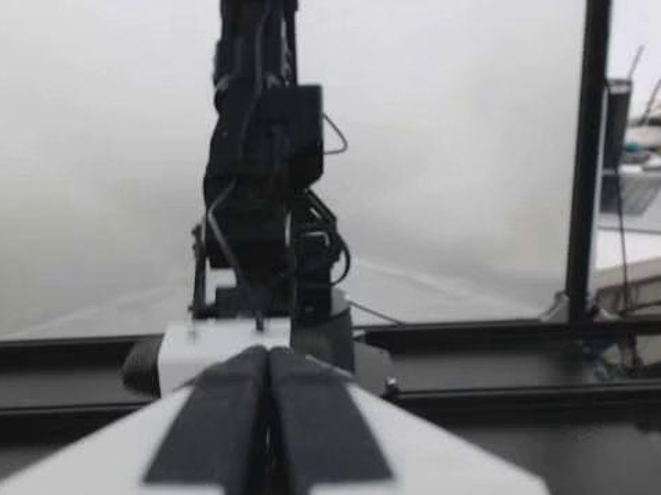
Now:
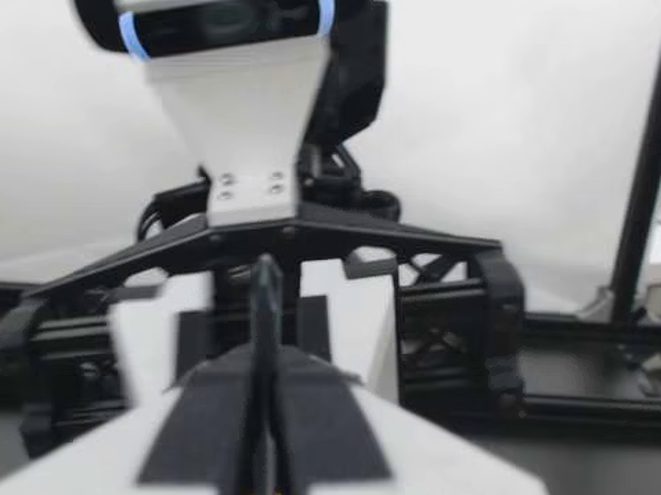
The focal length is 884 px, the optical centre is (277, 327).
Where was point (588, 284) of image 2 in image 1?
[546, 291]
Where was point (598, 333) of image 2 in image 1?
[559, 333]
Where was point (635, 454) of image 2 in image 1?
[587, 427]
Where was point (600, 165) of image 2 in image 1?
[545, 189]
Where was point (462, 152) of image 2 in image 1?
[427, 190]
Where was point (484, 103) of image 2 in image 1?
[440, 147]
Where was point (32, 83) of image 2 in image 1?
[57, 170]
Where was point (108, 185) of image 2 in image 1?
[128, 249]
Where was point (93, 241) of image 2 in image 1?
[119, 297]
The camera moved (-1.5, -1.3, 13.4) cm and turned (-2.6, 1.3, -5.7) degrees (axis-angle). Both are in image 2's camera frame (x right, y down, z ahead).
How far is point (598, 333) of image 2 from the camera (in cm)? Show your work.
Match in image 1: (559, 333)
Lens distortion: small
With the camera's turn undone = (559, 333) rotated by (2.6, -1.3, 5.7) degrees = (537, 320)
Parallax in x = 537 - 598 = -61 px
Pixels from centre = 537 - 277 = 260 px
Depth = (focal length × move right - pixels from centre × move ahead) / parallax = (884 × (-1.5) - 260 × 13.4) / (-61) = (-1326 - 3484) / (-61) = -4810 / (-61) = 78.9 cm
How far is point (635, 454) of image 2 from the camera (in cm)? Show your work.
Match in image 1: (587, 427)
Lens distortion: small
With the camera's turn undone = (587, 427) rotated by (2.6, -1.3, 5.7) degrees = (554, 415)
Parallax in x = 554 - 635 = -81 px
Pixels from centre = 554 - 277 = 277 px
Depth = (focal length × move right - pixels from centre × move ahead) / parallax = (884 × (-1.5) - 277 × 13.4) / (-81) = (-1326 - 3711.8) / (-81) = -5037.8 / (-81) = 62.2 cm
